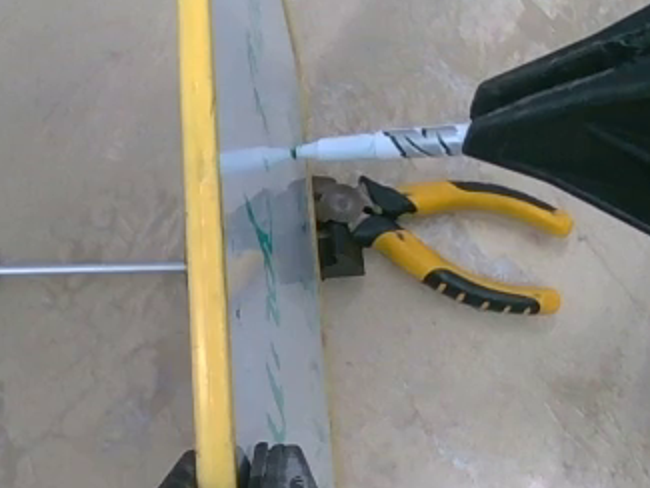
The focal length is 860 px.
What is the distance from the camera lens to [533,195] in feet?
1.34

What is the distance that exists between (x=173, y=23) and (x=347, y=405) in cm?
19.3

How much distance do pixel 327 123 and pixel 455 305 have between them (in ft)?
0.33

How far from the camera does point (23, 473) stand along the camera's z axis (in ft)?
1.04

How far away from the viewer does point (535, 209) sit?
0.39 m

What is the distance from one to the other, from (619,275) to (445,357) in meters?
0.10

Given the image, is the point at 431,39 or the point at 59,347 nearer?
the point at 59,347

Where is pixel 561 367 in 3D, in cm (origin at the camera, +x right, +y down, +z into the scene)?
(10.3, 5.5, 37.9)

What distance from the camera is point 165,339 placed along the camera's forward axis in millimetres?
348

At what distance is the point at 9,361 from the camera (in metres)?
0.33

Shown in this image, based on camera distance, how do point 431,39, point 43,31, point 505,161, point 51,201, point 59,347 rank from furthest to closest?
point 431,39 > point 43,31 > point 51,201 > point 59,347 > point 505,161

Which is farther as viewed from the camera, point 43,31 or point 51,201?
point 43,31

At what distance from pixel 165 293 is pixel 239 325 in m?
0.22

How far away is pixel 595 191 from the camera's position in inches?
10.46

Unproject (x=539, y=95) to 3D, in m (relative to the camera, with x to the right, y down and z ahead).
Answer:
(0.065, -0.045, 0.270)

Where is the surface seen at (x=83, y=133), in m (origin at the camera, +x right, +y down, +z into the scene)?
(-0.105, -0.048, 0.375)

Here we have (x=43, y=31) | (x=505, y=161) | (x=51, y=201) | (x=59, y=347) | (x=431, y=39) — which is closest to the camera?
(x=505, y=161)

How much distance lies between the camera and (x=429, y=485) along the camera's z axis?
1.139 feet

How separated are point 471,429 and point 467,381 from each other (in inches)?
0.81

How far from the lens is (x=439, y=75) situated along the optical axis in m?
0.42

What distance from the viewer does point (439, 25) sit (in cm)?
43.3

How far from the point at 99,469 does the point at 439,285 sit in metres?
0.16
